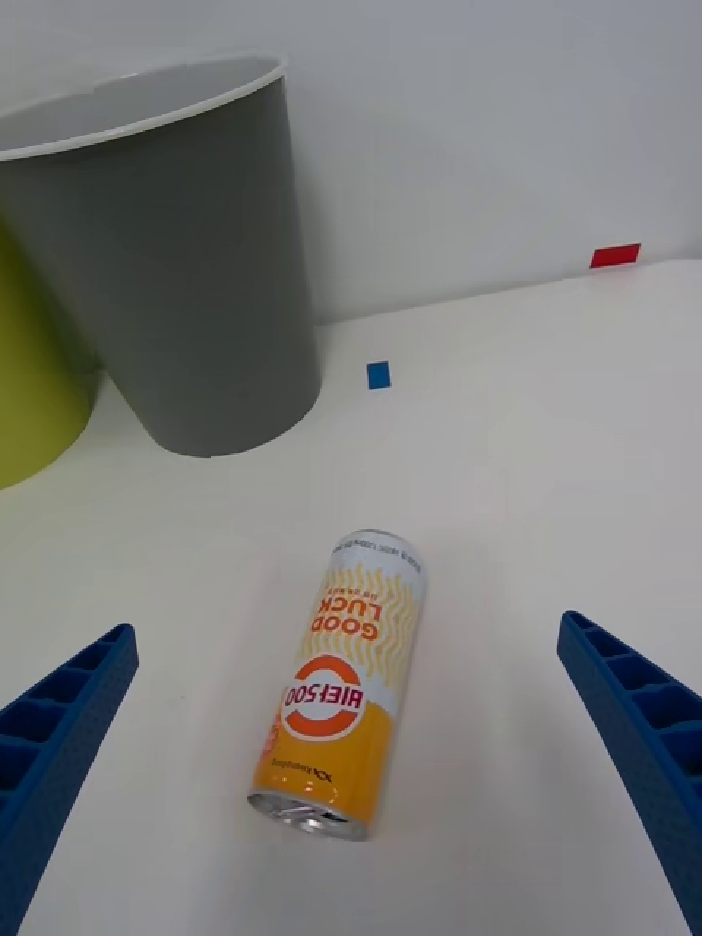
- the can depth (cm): 24
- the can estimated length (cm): 14
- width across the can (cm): 5
